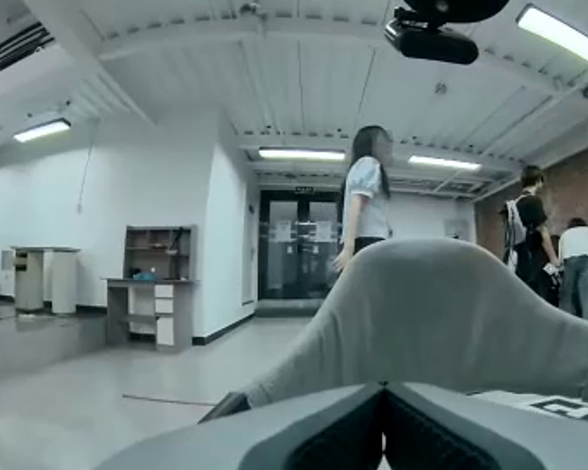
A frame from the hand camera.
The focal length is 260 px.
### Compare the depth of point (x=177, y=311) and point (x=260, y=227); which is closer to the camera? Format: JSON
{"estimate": "point (x=177, y=311)"}

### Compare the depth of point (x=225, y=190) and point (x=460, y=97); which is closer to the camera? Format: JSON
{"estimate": "point (x=460, y=97)"}

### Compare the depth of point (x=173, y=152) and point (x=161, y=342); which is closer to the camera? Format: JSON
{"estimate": "point (x=161, y=342)"}

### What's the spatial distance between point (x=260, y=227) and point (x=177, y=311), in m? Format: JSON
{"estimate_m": 2.42}

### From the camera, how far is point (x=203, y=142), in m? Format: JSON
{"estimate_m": 3.22}

